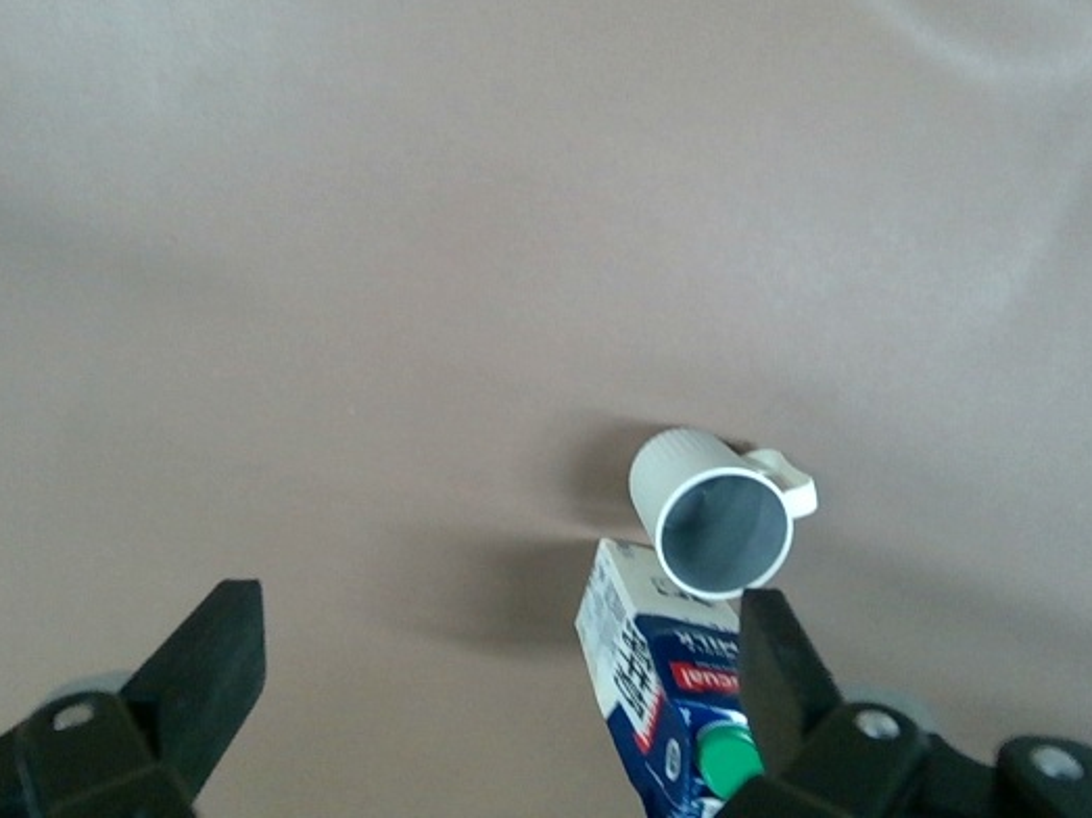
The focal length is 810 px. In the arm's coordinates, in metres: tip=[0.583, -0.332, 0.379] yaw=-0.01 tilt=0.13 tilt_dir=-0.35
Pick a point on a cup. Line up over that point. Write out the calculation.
Cup: pixel (719, 516)
Spot straight below the gripper: (470, 347)
Error right in the image ≈ 0.158 m
Error up in the image ≈ -0.111 m
Image right, in the arm's axes = (cos(yaw), sin(yaw)) = (cos(-0.01), sin(-0.01)) = (1.000, -0.010)
Image up, in the arm's axes = (-sin(yaw), cos(yaw)) = (0.010, 1.000)
Move = error right × image right + error up × image up = 0.158 × (1.000, -0.010) + (-0.111) × (0.010, 1.000) = (0.157, -0.113) m
Goal = tip + move = (0.583, -0.332) + (0.157, -0.113) = (0.740, -0.445) m
Distance to move = √(0.157² + (-0.113)²) = 0.193 m
Already lined up (within 0.02 m)? 0.193 ≥ 0.02, so no
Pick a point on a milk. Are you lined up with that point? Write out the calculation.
Milk: pixel (683, 695)
Spot straight below the gripper: (470, 347)
Error right in the image ≈ 0.098 m
Error up in the image ≈ -0.154 m
Image right, in the arm's axes = (cos(yaw), sin(yaw)) = (cos(-0.01), sin(-0.01)) = (1.000, -0.010)
Image up, in the arm's axes = (-sin(yaw), cos(yaw)) = (0.010, 1.000)
Move = error right × image right + error up × image up = 0.098 × (1.000, -0.010) + (-0.154) × (0.010, 1.000) = (0.096, -0.155) m
Goal = tip + move = (0.583, -0.332) + (0.096, -0.155) = (0.679, -0.487) m
Distance to move = √(0.096² + (-0.155)²) = 0.182 m
Lined up (within 0.02 m)? 0.182 ≥ 0.02, so no
